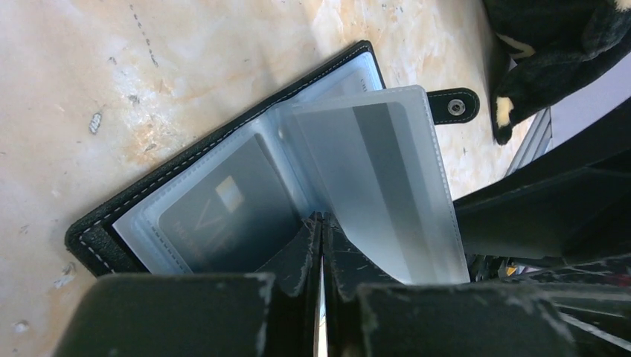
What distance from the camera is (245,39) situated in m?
0.12

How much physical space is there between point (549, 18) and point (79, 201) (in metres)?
0.35

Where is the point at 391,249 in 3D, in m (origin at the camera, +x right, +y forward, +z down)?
(0.028, 0.129, 0.028)

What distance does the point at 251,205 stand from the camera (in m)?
0.12

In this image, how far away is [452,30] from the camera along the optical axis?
260 mm

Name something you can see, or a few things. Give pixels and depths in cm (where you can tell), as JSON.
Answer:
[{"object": "dark credit card", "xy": [224, 216], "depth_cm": 11.4}, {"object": "clear sleeve", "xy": [379, 179]}]

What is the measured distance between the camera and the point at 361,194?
12.4cm

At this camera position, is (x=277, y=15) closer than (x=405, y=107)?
No

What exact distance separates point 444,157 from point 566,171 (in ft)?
0.50

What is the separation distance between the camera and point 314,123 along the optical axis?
0.393ft

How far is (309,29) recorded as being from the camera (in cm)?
14.8

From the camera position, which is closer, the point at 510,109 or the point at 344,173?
the point at 344,173

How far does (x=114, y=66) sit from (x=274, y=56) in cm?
6.1

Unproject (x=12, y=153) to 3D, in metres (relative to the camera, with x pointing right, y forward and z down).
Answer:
(-0.077, 0.079, -0.006)

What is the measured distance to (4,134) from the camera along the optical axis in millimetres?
78

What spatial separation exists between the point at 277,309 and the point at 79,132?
85 mm

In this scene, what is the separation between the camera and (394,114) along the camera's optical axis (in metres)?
0.10

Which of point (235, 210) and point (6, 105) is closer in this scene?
point (6, 105)
